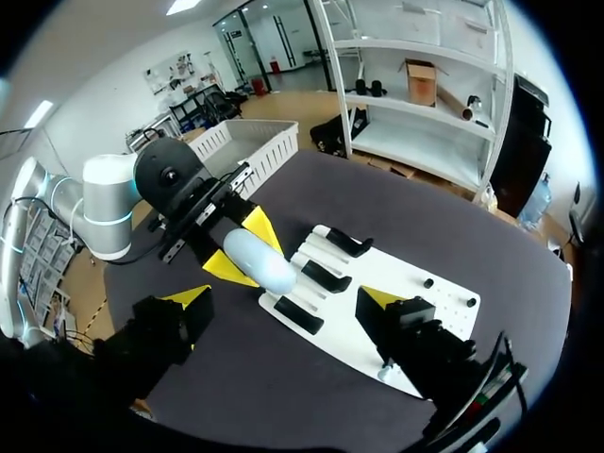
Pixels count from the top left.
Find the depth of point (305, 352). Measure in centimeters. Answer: about 22 centimeters
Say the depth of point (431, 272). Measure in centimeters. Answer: about 23 centimeters
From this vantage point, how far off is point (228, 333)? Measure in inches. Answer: about 10 inches
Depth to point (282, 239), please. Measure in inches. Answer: about 13 inches
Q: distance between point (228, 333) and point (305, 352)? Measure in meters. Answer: about 0.12 meters
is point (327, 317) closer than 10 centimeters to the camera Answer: no
